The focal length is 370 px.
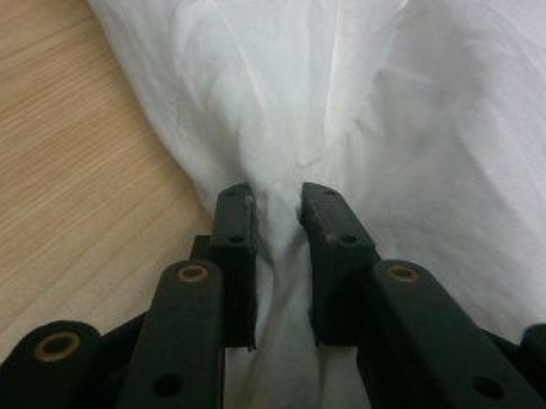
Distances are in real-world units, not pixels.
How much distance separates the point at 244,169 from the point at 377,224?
5.8 cm

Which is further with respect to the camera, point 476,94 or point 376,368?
point 476,94

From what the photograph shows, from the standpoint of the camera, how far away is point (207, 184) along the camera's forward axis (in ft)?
0.404

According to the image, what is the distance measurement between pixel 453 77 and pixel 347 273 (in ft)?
0.446

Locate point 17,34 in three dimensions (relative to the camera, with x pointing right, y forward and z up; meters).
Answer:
(-0.108, 0.147, 0.072)

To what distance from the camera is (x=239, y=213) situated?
0.294 feet

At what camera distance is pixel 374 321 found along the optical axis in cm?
7.5

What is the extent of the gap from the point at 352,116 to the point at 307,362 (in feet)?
0.367

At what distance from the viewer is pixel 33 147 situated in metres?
0.131

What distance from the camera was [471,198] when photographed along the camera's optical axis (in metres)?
0.135

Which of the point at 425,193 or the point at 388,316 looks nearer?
the point at 388,316

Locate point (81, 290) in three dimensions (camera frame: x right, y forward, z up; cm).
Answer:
(-6.4, 11.9, -2.9)

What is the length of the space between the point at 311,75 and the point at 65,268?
116mm

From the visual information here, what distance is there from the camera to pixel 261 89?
12.9cm

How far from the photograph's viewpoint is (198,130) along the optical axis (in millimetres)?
121

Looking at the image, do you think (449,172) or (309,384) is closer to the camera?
(309,384)

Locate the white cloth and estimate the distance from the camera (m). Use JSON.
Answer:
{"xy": [435, 128], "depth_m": 0.161}

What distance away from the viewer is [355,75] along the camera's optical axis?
0.172m
